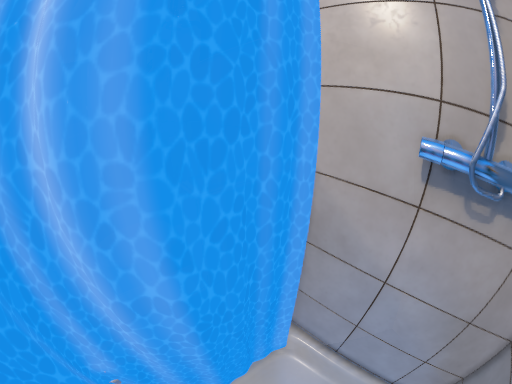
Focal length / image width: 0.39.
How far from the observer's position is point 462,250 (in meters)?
0.282

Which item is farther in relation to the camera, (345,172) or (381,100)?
(345,172)

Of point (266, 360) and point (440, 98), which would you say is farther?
point (266, 360)

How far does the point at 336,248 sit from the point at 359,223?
0.123 m

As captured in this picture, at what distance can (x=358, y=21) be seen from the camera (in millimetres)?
331

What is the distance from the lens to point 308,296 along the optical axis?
72.6 cm

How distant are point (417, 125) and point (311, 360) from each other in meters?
1.003

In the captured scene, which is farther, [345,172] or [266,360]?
[266,360]

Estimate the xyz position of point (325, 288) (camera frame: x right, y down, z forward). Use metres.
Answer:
(0.254, 0.352, 0.649)

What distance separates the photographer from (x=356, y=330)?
0.568 metres

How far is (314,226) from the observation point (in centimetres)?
62.9

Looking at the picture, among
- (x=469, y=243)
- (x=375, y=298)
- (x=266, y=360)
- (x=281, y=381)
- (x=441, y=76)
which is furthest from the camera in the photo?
(x=266, y=360)

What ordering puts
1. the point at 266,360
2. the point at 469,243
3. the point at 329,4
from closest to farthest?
1. the point at 469,243
2. the point at 329,4
3. the point at 266,360

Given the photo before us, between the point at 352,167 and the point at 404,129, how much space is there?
17.2cm

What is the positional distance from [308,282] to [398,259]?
37.5 centimetres

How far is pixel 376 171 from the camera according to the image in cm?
43.5

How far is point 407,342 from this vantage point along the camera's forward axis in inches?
15.92

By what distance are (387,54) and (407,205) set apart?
362mm

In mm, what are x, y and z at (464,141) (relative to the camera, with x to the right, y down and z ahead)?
(435, -105, 249)

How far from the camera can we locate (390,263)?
447 mm

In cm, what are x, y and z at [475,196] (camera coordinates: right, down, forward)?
(47.4, 1.0, 24.8)

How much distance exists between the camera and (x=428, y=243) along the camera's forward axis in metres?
0.356

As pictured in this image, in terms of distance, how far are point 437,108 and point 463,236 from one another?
29.5 cm
